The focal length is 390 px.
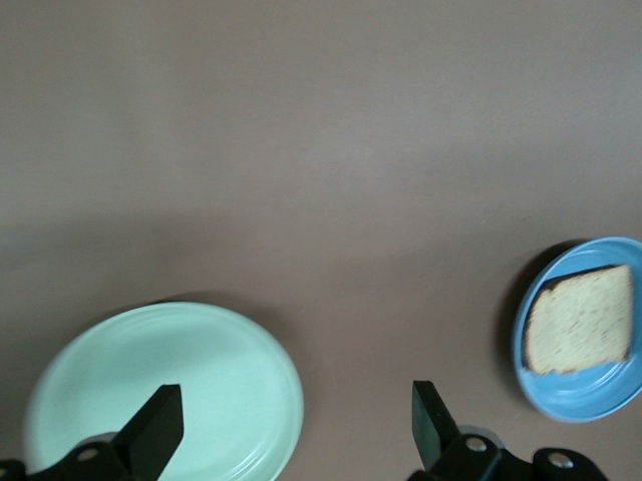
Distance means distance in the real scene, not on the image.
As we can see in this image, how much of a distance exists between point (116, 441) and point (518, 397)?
0.422 m

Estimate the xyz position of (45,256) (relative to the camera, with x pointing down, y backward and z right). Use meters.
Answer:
(0.009, -0.294, -0.212)

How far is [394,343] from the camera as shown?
374 mm

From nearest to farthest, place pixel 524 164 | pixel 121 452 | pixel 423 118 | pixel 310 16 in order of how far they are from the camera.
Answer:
1. pixel 121 452
2. pixel 310 16
3. pixel 423 118
4. pixel 524 164

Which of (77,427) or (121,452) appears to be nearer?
(121,452)

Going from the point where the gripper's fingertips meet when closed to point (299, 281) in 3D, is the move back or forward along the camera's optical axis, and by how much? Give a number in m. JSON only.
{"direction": "forward", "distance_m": 0.179}

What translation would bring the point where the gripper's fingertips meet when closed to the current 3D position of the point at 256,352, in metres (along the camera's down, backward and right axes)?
(0.028, -0.161, -0.046)

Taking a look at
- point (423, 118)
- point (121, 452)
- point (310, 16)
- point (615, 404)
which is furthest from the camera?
point (615, 404)

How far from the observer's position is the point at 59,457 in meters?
0.297

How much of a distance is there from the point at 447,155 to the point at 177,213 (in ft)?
0.801

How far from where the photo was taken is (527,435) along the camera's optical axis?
0.429 m

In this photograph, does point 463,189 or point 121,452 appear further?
point 463,189

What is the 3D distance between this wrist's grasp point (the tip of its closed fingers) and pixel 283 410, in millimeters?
193

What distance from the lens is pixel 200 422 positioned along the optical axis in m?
0.331

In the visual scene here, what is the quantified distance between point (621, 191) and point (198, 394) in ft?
1.535

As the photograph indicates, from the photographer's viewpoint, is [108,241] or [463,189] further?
[463,189]

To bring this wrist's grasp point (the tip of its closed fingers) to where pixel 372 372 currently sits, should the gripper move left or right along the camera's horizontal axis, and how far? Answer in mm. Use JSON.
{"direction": "right", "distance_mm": 57}

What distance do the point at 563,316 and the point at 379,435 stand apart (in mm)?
225

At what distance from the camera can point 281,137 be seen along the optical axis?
32.2cm

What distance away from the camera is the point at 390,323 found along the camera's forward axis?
1.214 feet

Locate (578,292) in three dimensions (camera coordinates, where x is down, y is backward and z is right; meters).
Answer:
(0.049, -0.399, 0.263)

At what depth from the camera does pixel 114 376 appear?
0.306 meters

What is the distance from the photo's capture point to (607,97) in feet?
1.277

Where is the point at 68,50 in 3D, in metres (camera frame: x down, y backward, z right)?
(-0.140, -0.278, -0.184)

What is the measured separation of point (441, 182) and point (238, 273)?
20.2cm

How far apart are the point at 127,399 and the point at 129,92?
0.242 metres

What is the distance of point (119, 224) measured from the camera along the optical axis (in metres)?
0.303
